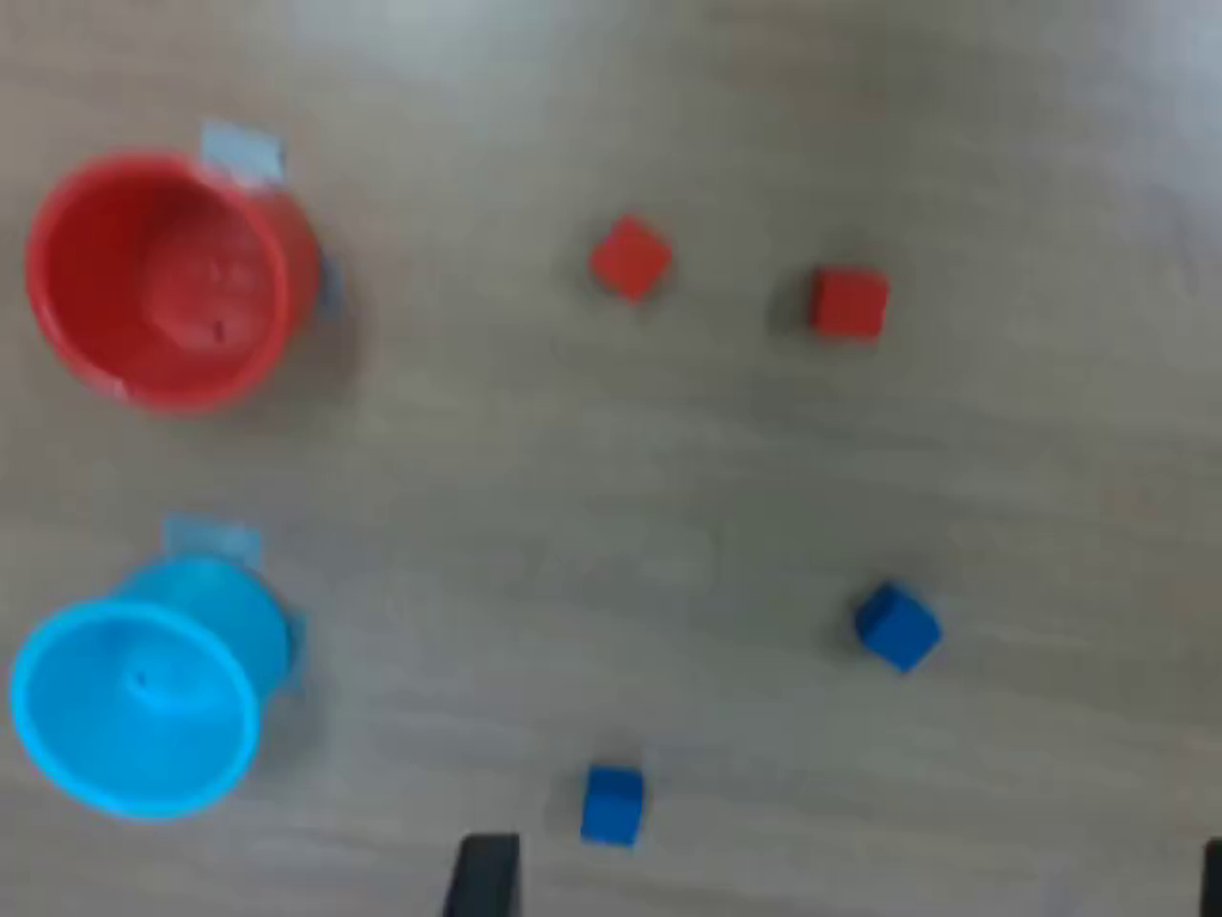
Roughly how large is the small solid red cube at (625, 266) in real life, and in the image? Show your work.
Physical size ≈ 2.8 cm
Opposite edges: (609, 287), (654, 232)
Apparent size = sqrt((654 - 609)^2 + (287 - 232)^2) = 71 px
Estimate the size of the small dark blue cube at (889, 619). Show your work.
Physical size ≈ 3.4 cm
Opposite edges: (869, 599), (925, 656)
Apparent size = sqrt((925 - 869)^2 + (656 - 599)^2) = 80 px
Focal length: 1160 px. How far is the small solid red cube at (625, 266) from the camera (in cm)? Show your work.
Depth = focal length * physical size / apparent size = 1160 * 2.8 / 71 = 45.7 cm
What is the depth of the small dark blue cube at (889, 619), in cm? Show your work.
Depth = focal length * physical size / apparent size = 1160 * 3.4 / 80 = 49.3 cm
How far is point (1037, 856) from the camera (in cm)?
56.9
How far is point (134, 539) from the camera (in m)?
0.530
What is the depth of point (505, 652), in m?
0.543
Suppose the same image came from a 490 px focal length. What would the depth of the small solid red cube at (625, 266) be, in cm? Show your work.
Depth = focal length * physical size / apparent size = 490 * 2.8 / 71 = 19.3 cm
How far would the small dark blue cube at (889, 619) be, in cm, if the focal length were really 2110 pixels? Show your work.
Depth = focal length * physical size / apparent size = 2110 * 3.4 / 80 = 89.7 cm
